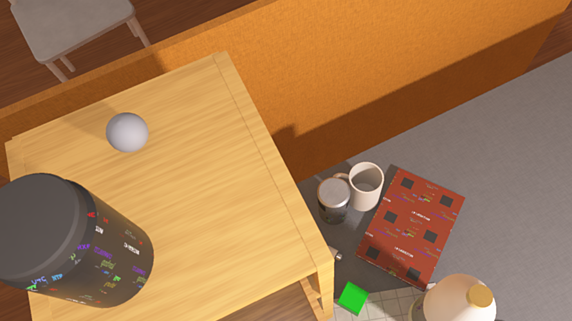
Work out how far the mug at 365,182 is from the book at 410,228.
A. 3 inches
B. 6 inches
B
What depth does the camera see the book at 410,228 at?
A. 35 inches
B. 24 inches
A
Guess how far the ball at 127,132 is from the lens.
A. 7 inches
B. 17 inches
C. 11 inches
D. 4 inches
B
